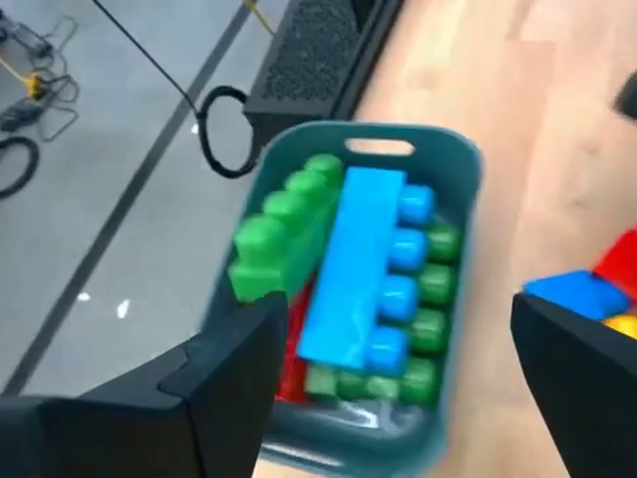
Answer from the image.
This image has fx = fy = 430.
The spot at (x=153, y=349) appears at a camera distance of 1.38 metres.
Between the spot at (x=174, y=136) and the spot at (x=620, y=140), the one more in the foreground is the spot at (x=620, y=140).
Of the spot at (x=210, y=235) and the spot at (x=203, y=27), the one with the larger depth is the spot at (x=203, y=27).
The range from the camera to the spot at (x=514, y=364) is 0.26 metres.
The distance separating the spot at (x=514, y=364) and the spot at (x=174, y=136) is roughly 1.75 metres.
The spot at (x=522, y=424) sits 0.24 metres from the camera.
